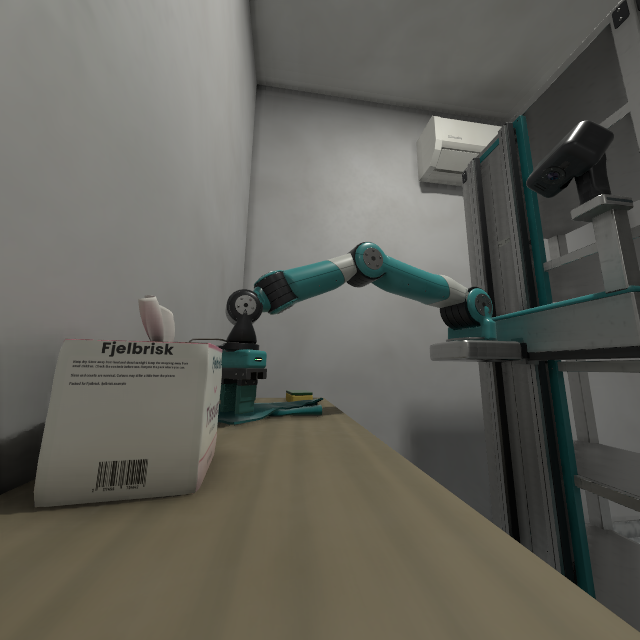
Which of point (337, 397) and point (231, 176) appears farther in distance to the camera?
point (337, 397)

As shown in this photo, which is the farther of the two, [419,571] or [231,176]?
[231,176]

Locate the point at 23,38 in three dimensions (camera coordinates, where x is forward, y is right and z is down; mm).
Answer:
(221, -247, -235)

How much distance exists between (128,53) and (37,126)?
229 mm

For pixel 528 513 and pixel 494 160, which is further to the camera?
pixel 494 160

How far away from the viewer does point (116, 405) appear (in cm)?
21.3

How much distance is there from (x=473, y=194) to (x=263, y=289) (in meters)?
0.854

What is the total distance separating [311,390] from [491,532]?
3.982ft

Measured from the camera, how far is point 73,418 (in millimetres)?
205

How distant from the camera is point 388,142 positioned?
5.541ft

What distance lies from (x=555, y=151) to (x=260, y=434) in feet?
2.476

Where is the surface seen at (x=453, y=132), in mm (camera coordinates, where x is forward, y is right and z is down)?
(1513, 763, -1071)

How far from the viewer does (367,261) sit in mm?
612

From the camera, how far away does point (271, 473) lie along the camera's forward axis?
0.263 metres

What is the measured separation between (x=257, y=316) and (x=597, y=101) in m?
1.114

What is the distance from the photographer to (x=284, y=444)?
0.362m

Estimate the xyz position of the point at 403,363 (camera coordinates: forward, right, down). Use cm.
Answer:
(144.8, 45.7, 23.8)

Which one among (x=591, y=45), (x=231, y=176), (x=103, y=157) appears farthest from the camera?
(x=231, y=176)

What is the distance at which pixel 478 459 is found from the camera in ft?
4.635

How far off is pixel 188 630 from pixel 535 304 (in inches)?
35.03

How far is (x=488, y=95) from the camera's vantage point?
1677 millimetres

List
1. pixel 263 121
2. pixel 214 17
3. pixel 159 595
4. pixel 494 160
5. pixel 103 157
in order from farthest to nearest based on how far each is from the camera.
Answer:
1. pixel 263 121
2. pixel 494 160
3. pixel 214 17
4. pixel 103 157
5. pixel 159 595

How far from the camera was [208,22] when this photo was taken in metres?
0.687
